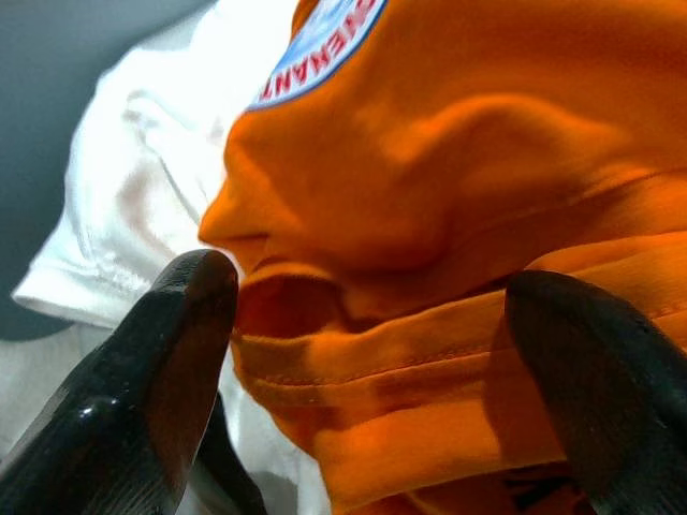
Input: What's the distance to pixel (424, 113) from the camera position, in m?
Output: Depth: 0.104 m.
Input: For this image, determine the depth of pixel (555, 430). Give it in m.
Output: The camera is 0.084 m from pixel (555, 430).
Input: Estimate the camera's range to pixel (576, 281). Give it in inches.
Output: Somewhere near 3.4 in.
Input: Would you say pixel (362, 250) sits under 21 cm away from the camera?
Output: Yes
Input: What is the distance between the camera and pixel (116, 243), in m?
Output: Roughly 0.165 m.
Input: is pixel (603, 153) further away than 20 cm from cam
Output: No
